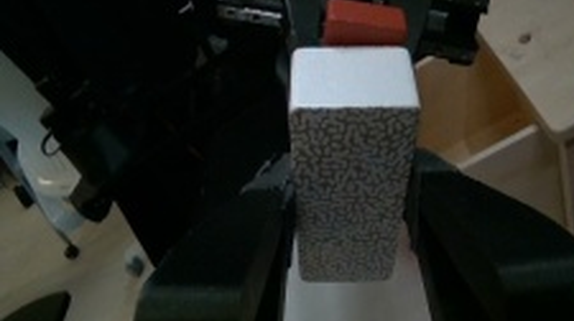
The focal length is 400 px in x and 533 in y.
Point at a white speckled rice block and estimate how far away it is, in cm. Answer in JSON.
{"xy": [353, 151], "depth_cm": 11.8}
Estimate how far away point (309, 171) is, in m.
0.121
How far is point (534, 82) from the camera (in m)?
0.281
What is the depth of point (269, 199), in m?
0.105
